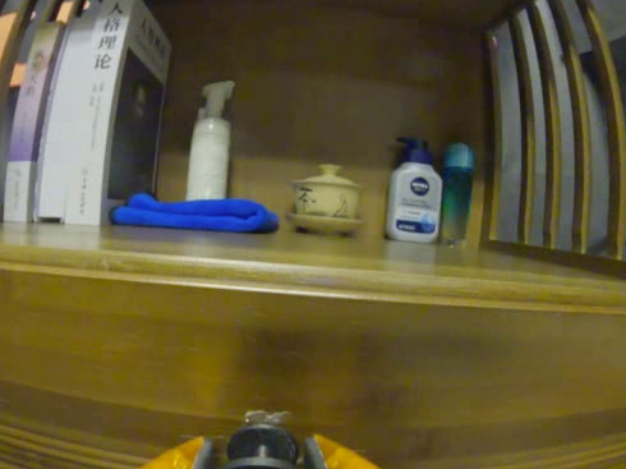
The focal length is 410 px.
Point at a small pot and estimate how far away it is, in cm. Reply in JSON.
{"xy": [326, 193], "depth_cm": 39.9}
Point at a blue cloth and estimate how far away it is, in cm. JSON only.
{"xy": [230, 215], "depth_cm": 34.8}
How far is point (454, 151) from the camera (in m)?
0.432
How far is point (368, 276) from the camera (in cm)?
14.2
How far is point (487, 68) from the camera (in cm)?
42.3
